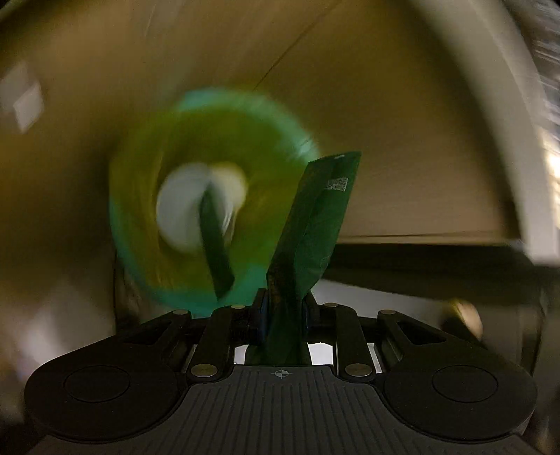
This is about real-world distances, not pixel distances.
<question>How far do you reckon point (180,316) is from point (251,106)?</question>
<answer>13.5 inches.</answer>
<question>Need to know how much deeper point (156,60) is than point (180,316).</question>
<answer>3.7 inches.</answer>
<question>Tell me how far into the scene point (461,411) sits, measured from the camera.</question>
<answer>1.5 inches.</answer>
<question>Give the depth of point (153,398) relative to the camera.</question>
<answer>1.8 inches.</answer>
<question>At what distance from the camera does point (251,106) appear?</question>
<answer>13.9 inches.</answer>
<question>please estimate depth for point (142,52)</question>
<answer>6.0 inches.</answer>
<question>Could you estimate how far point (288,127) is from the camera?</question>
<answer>14.8 inches.</answer>
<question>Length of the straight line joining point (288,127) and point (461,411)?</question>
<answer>15.5 inches.</answer>
